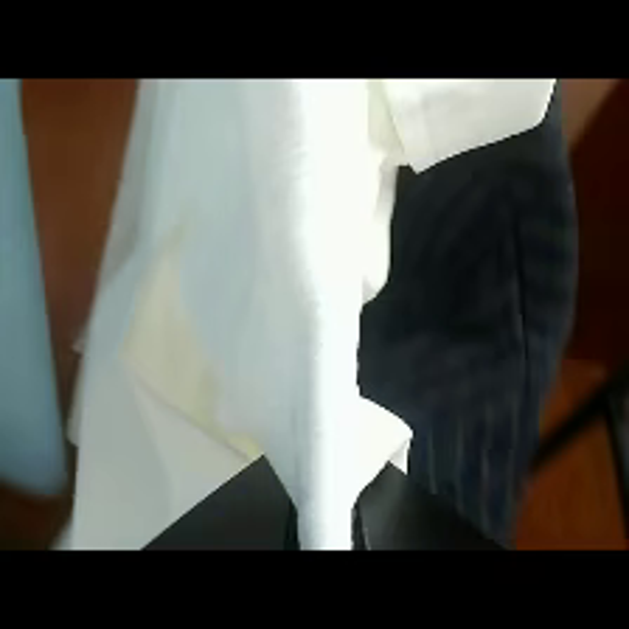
The estimated depth of the surface at (x=212, y=532) from the camera is four inches.
